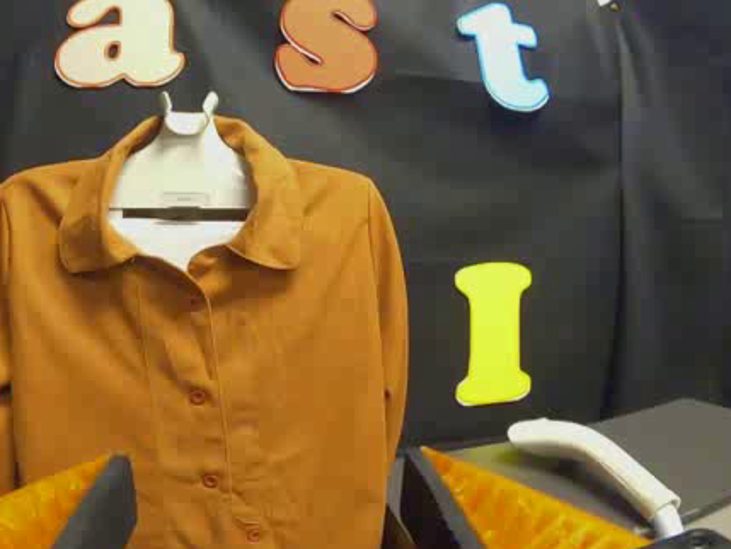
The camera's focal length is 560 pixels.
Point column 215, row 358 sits 18.7 inches from the camera.
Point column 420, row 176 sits 42.1 inches from the camera.
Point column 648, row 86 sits 48.7 inches from the camera.
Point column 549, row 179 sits 46.4 inches from the camera.
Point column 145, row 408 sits 17.7 inches from the camera.
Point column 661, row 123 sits 47.6 inches from the camera.
